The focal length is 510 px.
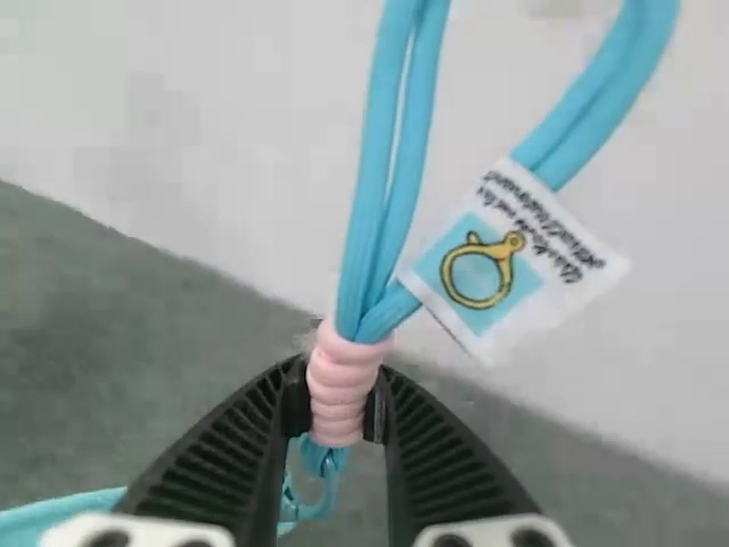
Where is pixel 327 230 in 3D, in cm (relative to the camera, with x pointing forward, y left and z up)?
(48.5, 4.6, 4.1)

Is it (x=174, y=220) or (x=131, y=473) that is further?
(x=174, y=220)

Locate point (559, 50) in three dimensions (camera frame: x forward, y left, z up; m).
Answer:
(0.334, -0.119, 0.144)

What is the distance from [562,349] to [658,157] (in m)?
0.21

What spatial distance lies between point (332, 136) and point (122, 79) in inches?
7.16

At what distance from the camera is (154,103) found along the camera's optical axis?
43.8 cm

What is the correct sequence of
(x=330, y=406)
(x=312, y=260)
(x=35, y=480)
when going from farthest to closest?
(x=312, y=260)
(x=35, y=480)
(x=330, y=406)

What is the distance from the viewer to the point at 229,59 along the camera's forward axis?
39.9 cm

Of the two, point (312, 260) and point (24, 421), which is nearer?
point (24, 421)

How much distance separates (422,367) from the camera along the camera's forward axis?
527 mm

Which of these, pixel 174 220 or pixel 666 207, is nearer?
pixel 666 207

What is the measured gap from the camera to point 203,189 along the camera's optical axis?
1.593 feet

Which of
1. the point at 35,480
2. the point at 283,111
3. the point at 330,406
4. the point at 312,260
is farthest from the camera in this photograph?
the point at 312,260

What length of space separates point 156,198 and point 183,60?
148mm

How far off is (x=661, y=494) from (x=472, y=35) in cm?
47.0

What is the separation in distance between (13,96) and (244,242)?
24.0cm

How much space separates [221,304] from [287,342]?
0.07 metres

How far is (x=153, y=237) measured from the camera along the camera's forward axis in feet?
1.75

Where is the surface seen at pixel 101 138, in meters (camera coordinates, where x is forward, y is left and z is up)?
(0.472, 0.251, 0.124)

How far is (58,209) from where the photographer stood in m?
0.52

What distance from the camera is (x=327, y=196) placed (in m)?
0.46

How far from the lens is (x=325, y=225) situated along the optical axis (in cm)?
48.2

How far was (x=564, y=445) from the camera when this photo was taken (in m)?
0.52
